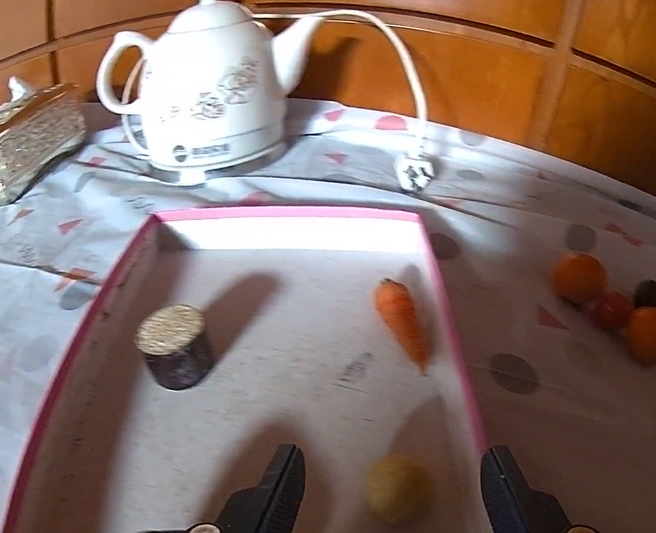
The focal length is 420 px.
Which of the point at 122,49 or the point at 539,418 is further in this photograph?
the point at 122,49

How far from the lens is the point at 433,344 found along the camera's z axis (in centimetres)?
21.6

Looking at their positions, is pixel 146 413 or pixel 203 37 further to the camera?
pixel 203 37

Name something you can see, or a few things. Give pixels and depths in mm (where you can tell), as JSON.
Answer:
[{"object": "yellow fruit", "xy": [398, 490], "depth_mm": 136}, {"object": "white electric kettle", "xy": [213, 88], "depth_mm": 342}, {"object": "silver tissue box", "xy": [18, 142]}, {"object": "pink-rimmed tray", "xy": [326, 321], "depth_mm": 231}, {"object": "carrot", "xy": [403, 318], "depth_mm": 215}]

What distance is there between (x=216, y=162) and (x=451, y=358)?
294 millimetres

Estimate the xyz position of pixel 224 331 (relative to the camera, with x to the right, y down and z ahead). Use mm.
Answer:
(-57, 34, 225)

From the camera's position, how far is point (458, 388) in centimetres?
16.7

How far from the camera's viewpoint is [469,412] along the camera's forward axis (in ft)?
0.502

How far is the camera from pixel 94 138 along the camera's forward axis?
0.513 metres

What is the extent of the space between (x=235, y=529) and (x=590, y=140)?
0.515 metres

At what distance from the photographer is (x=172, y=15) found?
48.1cm

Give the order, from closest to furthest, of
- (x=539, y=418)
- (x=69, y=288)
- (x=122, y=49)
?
(x=539, y=418) → (x=69, y=288) → (x=122, y=49)

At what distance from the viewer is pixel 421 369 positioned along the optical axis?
20.5cm

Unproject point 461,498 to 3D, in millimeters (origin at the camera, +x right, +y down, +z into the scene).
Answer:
(54, 96, 149)

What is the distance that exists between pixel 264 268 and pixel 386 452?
5.72 inches

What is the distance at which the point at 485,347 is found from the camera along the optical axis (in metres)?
0.221

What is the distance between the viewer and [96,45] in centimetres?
52.8

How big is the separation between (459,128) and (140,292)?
15.29 inches
